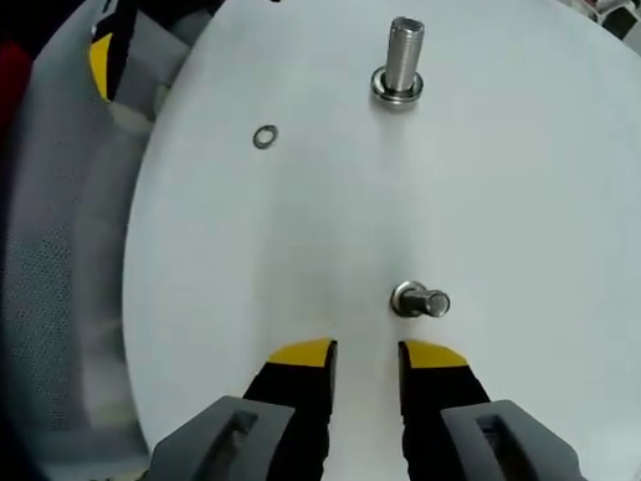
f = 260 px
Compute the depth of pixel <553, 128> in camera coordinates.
14.0 centimeters.
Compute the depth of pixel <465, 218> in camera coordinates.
13.9 centimeters.
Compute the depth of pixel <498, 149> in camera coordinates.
14.4 centimeters.
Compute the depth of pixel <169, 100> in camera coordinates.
19.8 centimeters.
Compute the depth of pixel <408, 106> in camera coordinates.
15.9 centimeters.
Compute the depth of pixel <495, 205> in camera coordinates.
13.7 centimeters.
